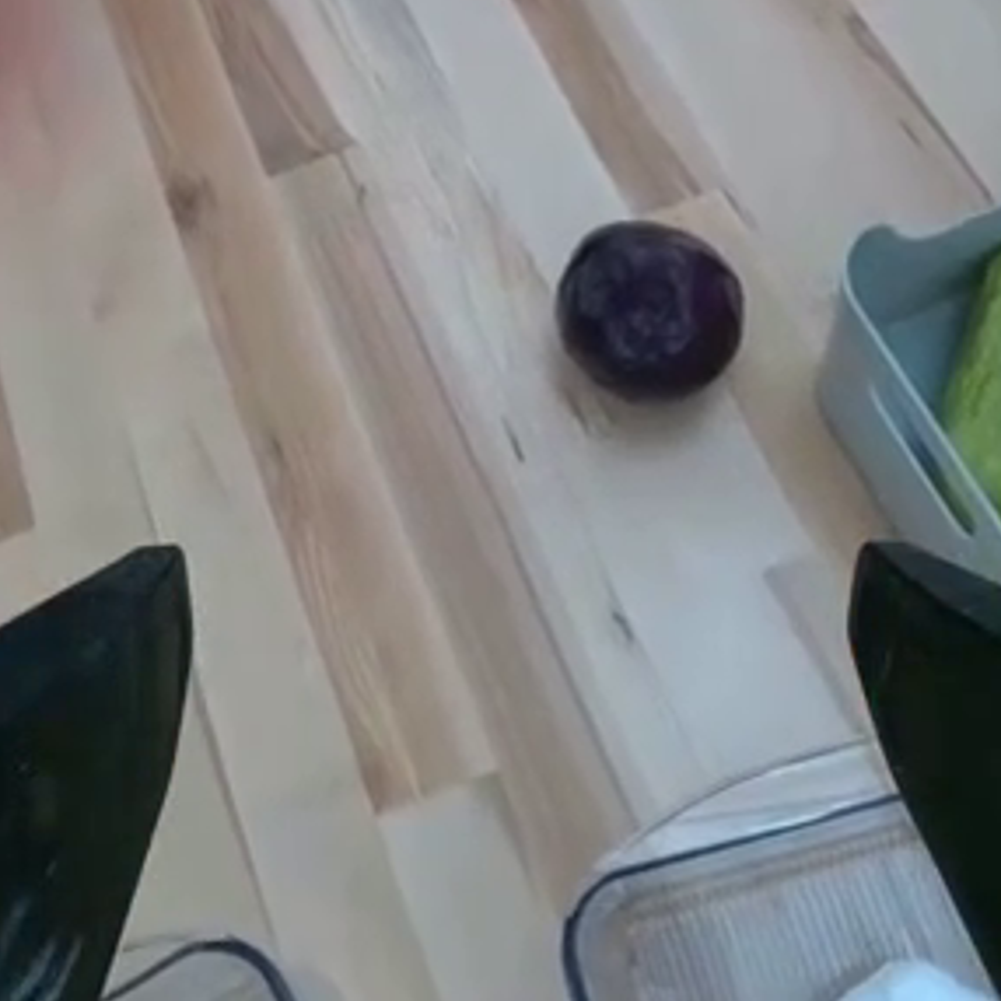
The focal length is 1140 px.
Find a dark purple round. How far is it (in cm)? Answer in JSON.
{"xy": [649, 288], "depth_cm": 38.6}
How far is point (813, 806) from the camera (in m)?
0.363
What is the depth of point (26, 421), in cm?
45.4
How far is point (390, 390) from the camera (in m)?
0.442
